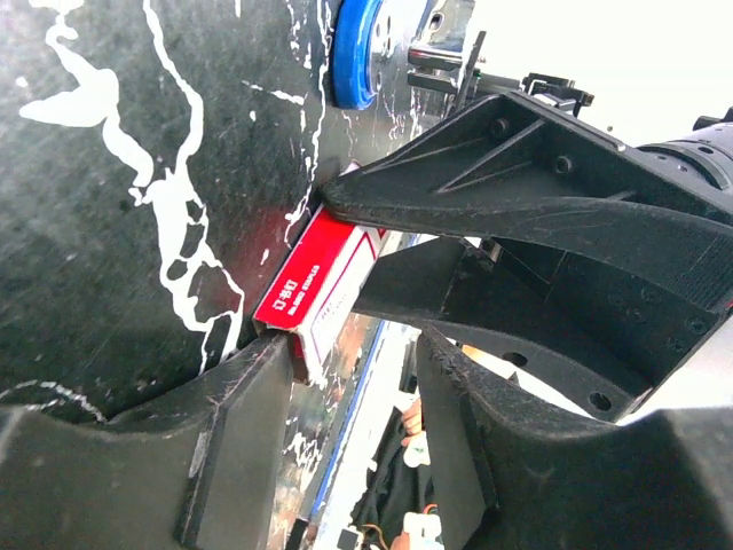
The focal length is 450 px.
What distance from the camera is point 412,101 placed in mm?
263

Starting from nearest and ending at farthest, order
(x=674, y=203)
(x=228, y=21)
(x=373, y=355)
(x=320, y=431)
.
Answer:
(x=228, y=21) < (x=674, y=203) < (x=320, y=431) < (x=373, y=355)

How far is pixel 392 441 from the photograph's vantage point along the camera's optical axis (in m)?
1.049

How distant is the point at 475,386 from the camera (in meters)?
0.091

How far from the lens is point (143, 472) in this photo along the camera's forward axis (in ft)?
0.168

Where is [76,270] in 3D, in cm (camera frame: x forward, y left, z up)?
(6.3, 4.0, 0.1)

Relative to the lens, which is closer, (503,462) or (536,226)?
(503,462)

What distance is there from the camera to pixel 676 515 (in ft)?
0.108

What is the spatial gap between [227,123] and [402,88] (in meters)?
0.161

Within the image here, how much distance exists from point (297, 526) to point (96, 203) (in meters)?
0.289

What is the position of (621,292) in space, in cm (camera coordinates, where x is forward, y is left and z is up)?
(15.6, -9.2, -0.5)

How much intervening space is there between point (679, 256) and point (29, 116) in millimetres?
143

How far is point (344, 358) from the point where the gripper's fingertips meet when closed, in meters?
0.135

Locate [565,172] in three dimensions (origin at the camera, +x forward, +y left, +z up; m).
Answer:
(0.151, -0.070, 0.036)

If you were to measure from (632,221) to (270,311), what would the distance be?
4.10 inches

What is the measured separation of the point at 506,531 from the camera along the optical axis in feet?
0.216

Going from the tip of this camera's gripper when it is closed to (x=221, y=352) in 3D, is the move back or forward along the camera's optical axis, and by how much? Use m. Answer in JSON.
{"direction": "back", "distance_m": 0.035}

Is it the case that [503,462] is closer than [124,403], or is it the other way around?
[503,462]

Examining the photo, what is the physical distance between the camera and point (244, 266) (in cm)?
11.3

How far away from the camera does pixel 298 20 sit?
0.104 m

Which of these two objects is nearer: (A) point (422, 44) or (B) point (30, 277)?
(B) point (30, 277)

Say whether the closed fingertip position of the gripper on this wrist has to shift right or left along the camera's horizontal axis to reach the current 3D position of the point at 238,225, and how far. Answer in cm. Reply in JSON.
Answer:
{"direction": "left", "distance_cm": 2.6}

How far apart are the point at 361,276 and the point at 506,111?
8.0 cm

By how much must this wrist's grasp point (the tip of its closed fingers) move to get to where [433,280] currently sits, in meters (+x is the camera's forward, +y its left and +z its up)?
(0.036, -0.033, 0.018)

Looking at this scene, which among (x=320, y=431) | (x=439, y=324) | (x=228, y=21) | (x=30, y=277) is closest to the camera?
(x=30, y=277)

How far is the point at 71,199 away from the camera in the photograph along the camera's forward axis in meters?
0.059

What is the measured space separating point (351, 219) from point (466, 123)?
58mm
